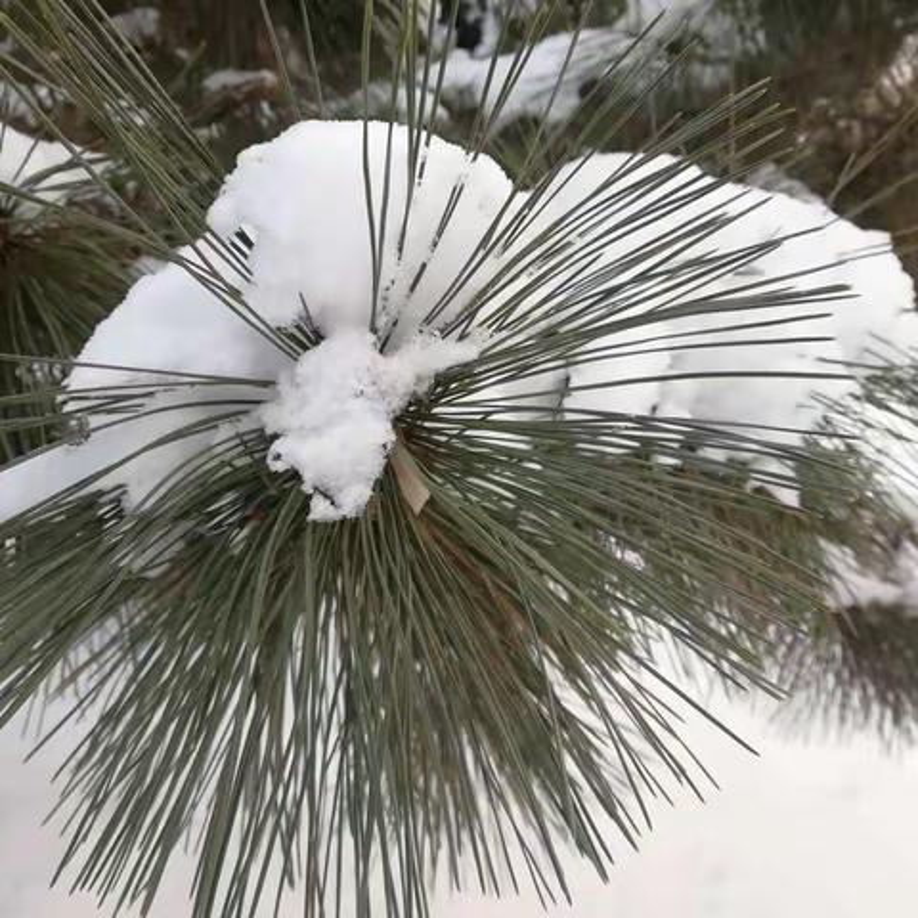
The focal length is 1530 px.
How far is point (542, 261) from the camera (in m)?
0.509
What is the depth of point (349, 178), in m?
0.496
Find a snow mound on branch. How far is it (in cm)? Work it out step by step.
Pixel: (337, 234)
Edge pixels: (215, 226), (498, 215)
Span in the image = sqrt((498 - 215)**2 + (226 - 215)**2) = 283 px
Real span ~ 9.1 cm
Distance from the camera = focal length * real span / span in the image = 1530 * 9.1 / 283 = 49.2 cm
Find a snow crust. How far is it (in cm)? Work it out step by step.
Pixel: (349, 414)
Edge pixels: (299, 473), (417, 337)
Span in the image = sqrt((417 - 299)**2 + (473 - 337)**2) = 180 px
Real span ~ 5.7 cm
Distance from the camera = focal length * real span / span in the image = 1530 * 5.7 / 180 = 48.5 cm
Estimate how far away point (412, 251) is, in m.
0.500
